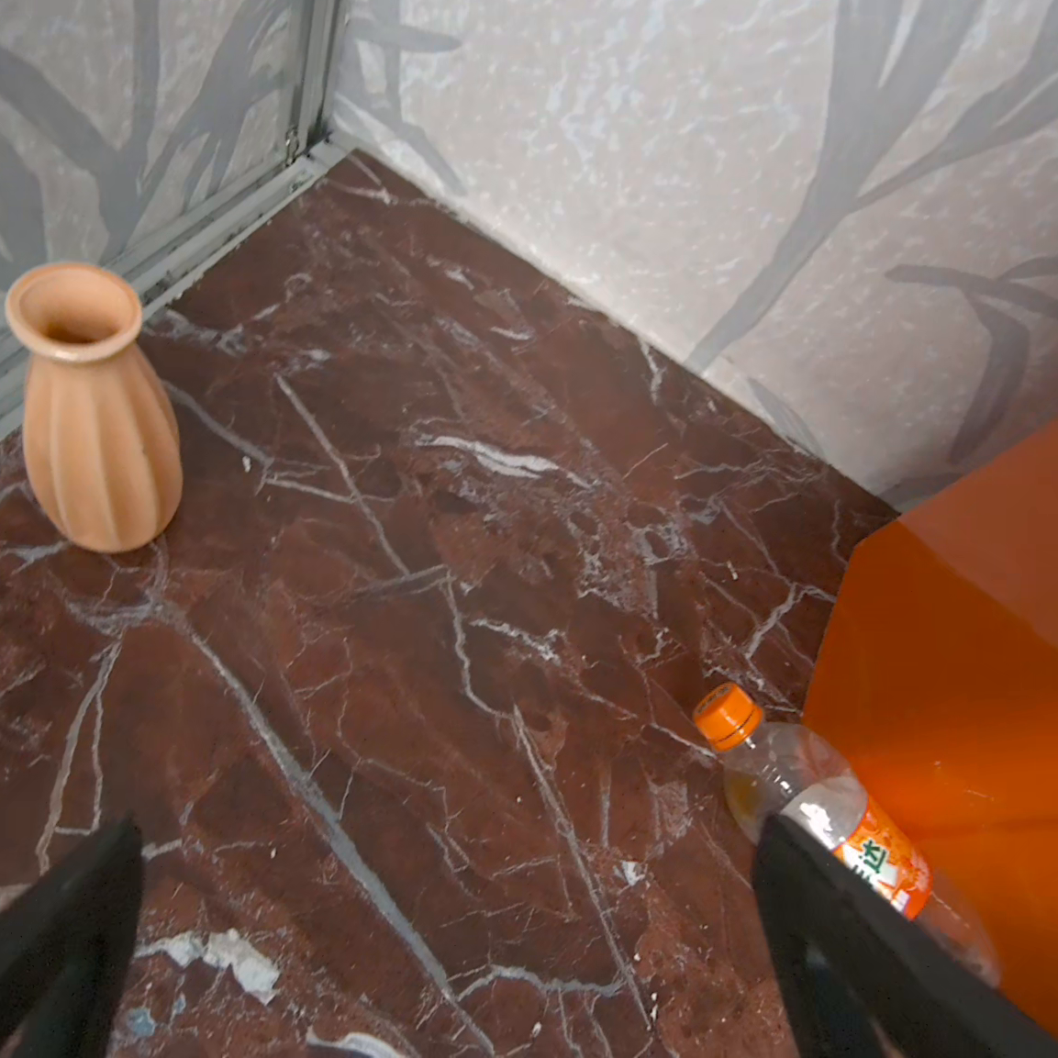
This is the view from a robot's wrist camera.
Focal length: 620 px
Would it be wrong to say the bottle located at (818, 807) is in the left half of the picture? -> Yes.
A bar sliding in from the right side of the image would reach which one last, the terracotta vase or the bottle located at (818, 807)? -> The terracotta vase.
